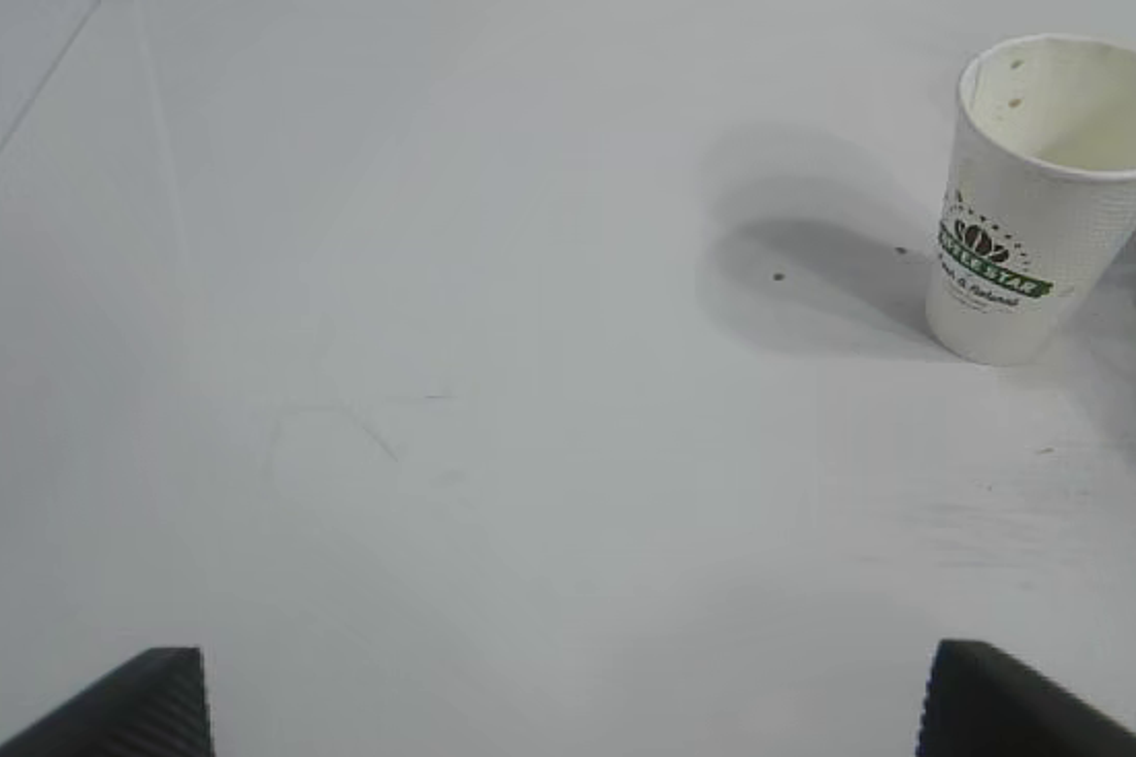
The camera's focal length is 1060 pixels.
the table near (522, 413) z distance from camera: 45.5 centimetres.
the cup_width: 8.0 centimetres.
